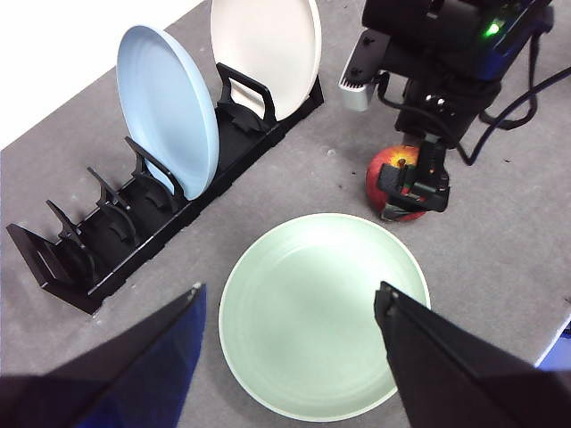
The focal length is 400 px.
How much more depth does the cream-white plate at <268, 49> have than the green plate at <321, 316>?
Roughly 12.8 cm farther from the camera.
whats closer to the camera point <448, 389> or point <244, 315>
The nearer one is point <448, 389>.
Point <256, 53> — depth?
Roughly 54.0 cm from the viewpoint.
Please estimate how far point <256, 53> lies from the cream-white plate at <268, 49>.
2.0 cm or so.
